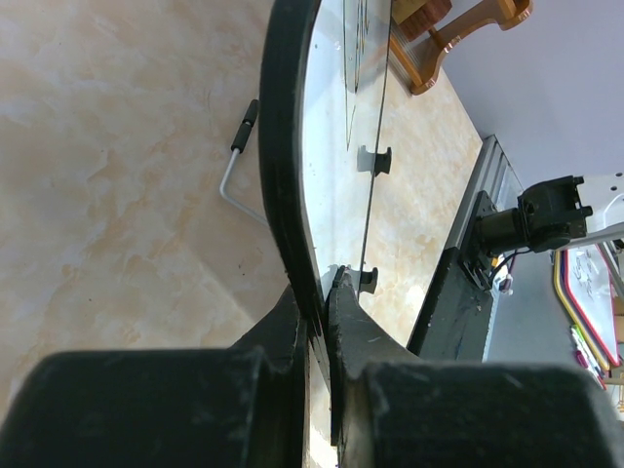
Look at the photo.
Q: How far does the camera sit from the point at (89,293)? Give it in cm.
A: roughly 21.5 centimeters
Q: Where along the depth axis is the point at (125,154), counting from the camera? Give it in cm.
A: roughly 25.1 centimeters
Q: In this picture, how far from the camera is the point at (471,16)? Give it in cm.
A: roughly 57.2 centimeters
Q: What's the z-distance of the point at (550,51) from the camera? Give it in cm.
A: roughly 67.0 centimeters
